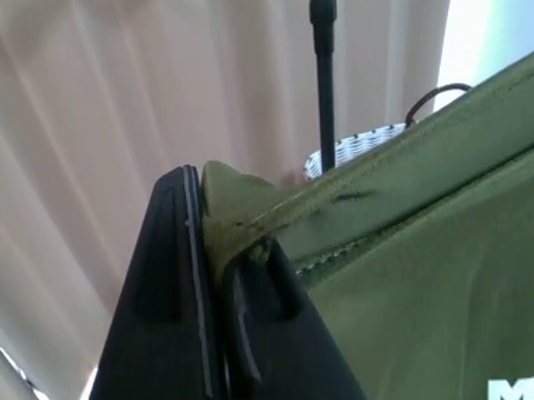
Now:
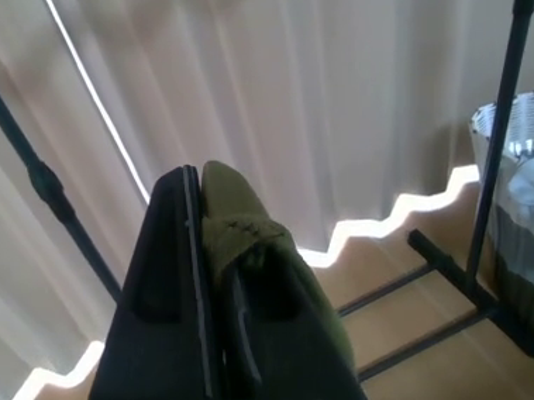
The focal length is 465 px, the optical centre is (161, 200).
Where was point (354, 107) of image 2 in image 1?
[191, 162]
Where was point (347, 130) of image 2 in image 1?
hidden
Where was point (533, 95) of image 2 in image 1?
[354, 139]
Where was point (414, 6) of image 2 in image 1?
[234, 56]
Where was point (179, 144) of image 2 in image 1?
out of view
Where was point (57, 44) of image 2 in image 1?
out of view
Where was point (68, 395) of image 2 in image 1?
out of view
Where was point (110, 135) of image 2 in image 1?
out of view
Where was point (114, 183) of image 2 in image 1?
out of view
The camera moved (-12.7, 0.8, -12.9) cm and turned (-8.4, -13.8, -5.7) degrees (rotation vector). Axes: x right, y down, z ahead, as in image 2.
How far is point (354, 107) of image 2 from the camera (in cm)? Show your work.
Same point in image 1: (191, 162)
Lens distortion: small
Corrected for the turn = (191, 162) rotated by (8.4, 13.8, 5.7) degrees = (317, 98)
Disparity in x = 317 - 354 = -37 px
Pixels from centre = 317 - 161 = 156 px
Depth = (focal length * move right - pixels from centre * move ahead) / disparity = (465 * (-12.7) - 156 * (-12.9)) / (-37) = (-5905.5 - (-2012.4)) / (-37) = -3893.1 / (-37) = 105.2 cm
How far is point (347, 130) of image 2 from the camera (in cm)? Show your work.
Same point in image 1: hidden, so can't triangulate
Depth ~ 107.4 cm
